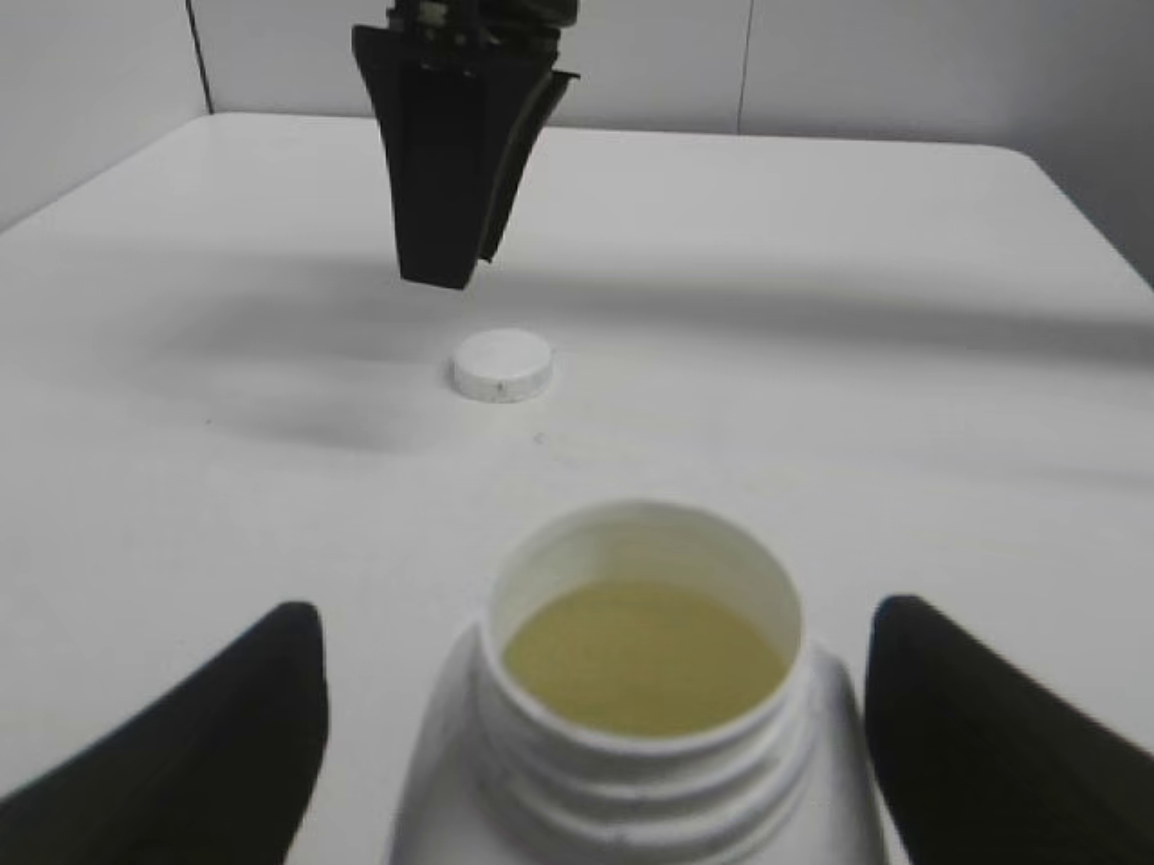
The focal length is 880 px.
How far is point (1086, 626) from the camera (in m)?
0.263
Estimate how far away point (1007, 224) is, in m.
0.529
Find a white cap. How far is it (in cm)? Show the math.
Position in the image: (498, 364)
Edges: (453, 366), (552, 366)
Size in pixels = 552 − 453 = 99 px
Physical size ≈ 4.2 cm
Depth = focal length × physical size ÷ size in pixels = 880 × 4.2 ÷ 99 = 37.3 cm
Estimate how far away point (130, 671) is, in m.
0.250
